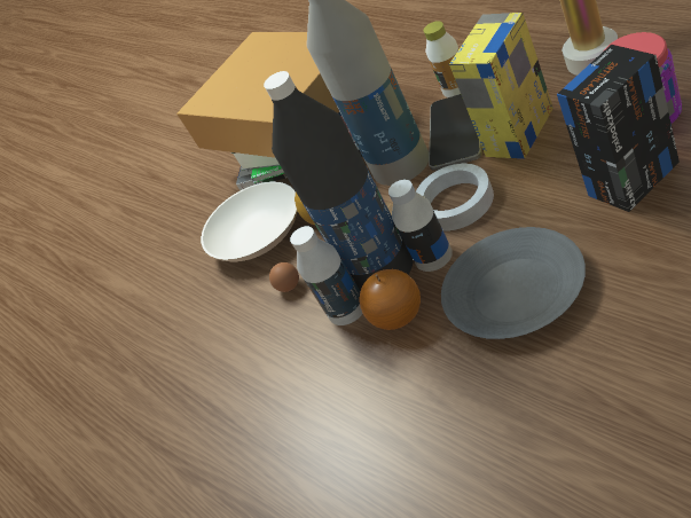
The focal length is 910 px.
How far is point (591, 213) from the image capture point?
1.105m

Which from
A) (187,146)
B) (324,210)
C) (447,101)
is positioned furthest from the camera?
(187,146)

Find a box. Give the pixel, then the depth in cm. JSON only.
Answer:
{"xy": [620, 126], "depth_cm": 101.2}

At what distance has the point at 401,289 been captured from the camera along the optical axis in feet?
3.487

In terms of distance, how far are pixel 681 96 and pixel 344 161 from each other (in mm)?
474

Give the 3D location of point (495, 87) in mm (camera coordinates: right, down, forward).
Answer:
(189, -216, 1150)

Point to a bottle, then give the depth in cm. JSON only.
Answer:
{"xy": [334, 182], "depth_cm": 103.6}

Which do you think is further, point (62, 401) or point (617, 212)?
point (62, 401)

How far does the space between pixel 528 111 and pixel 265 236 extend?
0.413m

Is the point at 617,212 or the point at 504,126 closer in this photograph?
the point at 617,212

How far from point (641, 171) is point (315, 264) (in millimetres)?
395

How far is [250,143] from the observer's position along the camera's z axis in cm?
134.0

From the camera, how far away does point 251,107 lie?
51.75 inches

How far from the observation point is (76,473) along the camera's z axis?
1.154 m

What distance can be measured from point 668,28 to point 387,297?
0.601m

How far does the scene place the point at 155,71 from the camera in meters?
1.880

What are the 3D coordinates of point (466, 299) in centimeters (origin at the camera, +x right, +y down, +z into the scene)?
(14.3, 4.8, 107.9)

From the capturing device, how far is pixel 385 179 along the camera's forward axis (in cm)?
129.6

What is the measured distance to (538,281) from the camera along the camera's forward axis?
3.477 feet
